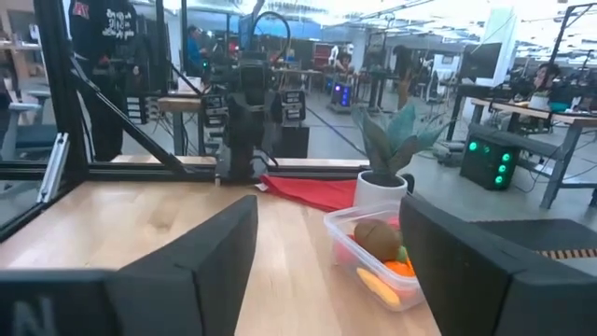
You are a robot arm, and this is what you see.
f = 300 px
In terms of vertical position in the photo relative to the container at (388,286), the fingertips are further up.
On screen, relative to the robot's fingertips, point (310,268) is lower.
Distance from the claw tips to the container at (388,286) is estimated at 29.7 centimetres.
